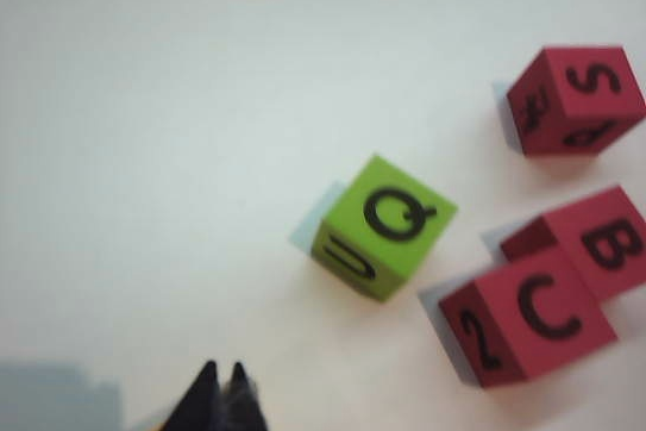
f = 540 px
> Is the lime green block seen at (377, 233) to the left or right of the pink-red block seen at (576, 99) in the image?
left
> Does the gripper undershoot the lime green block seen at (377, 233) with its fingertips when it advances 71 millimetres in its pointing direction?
Yes.
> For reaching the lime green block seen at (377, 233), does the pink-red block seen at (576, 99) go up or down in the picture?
down
